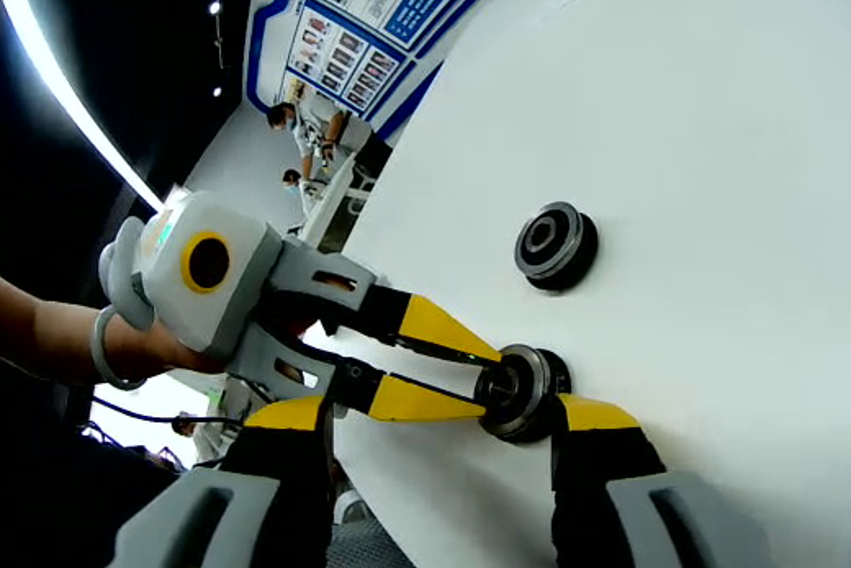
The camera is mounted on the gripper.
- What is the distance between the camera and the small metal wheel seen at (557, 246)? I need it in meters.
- 0.154 m
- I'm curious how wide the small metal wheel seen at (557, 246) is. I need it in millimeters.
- 41 mm
